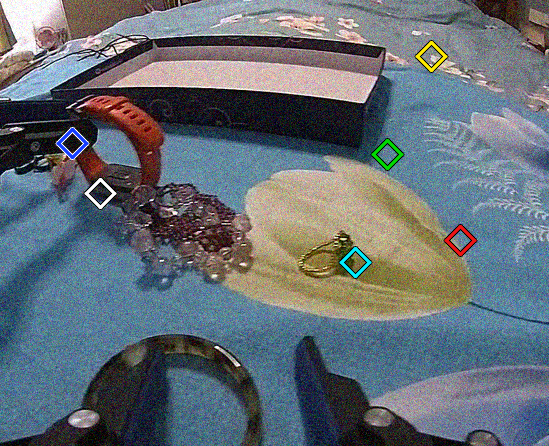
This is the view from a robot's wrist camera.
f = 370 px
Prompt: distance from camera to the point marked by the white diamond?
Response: 206 mm.

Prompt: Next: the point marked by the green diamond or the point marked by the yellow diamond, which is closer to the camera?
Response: The point marked by the green diamond.

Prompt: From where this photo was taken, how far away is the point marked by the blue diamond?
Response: 171 mm.

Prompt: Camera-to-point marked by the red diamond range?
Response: 170 mm.

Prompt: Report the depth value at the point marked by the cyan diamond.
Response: 160 mm.

